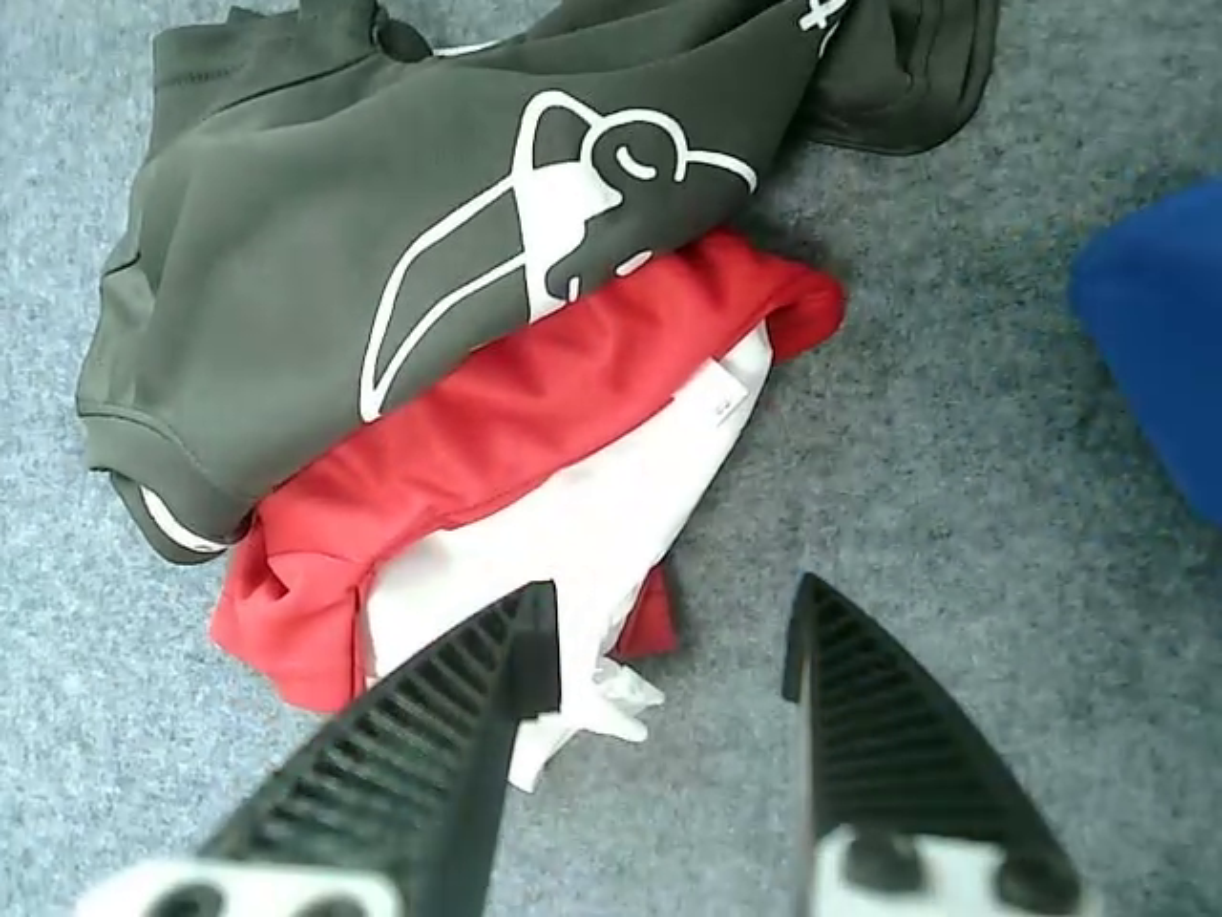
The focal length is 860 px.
Operator: What's the actual width across the small white tag at 711,392?
Robot: 0.014m
Operator: i need the depth for the small white tag at 711,392
Robot: 0.231m
